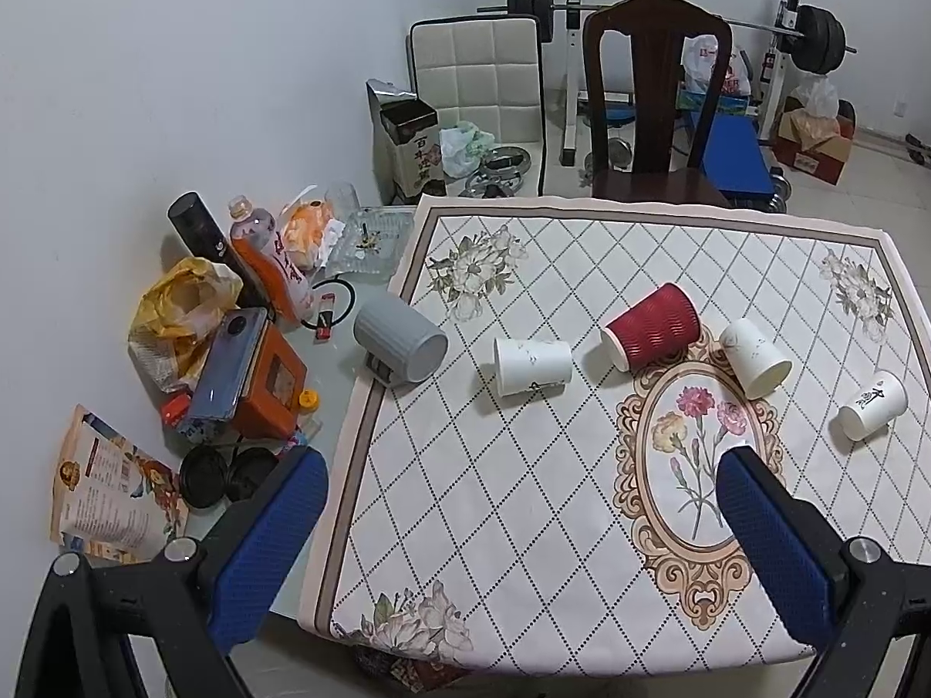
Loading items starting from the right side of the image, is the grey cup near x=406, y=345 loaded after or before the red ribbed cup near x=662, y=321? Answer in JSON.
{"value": "after"}
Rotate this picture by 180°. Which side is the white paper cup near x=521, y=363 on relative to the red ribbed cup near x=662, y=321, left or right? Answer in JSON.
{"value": "right"}
